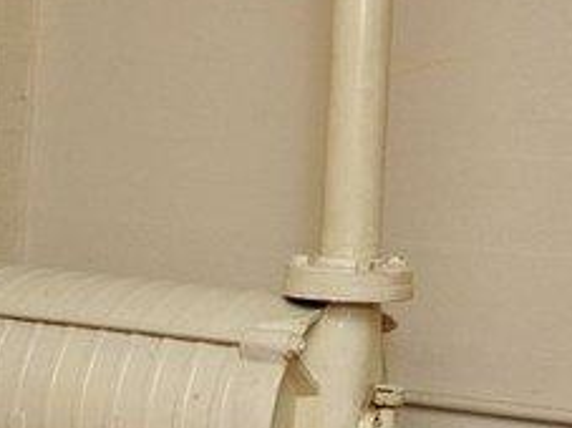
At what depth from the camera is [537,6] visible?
2518 millimetres

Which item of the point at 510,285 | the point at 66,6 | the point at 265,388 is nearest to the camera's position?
the point at 265,388

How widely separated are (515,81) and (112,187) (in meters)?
0.96

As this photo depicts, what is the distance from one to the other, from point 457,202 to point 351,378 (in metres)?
0.67

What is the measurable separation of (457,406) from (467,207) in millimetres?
394

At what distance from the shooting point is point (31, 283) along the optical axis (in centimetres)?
226

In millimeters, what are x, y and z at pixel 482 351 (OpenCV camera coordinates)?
(390, 271, 2574)

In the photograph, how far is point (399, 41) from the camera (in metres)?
2.65

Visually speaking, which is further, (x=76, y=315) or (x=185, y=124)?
(x=185, y=124)

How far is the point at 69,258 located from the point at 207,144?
0.44 meters

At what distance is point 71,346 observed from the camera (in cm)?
212

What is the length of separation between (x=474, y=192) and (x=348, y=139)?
55 cm

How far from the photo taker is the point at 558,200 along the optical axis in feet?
8.21

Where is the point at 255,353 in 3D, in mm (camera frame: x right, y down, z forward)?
(-44, 208, 1964)

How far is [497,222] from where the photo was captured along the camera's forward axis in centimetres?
256

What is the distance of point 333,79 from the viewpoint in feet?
7.00

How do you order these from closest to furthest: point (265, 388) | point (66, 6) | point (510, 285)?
point (265, 388), point (510, 285), point (66, 6)

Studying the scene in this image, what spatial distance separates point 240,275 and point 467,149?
0.57 m

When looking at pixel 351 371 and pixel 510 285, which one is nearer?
pixel 351 371

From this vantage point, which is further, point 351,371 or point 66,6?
point 66,6

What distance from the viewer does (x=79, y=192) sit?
2.99 m

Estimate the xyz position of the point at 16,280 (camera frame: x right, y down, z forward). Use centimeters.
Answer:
(-46, 11, 228)

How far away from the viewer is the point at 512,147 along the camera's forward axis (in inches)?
100
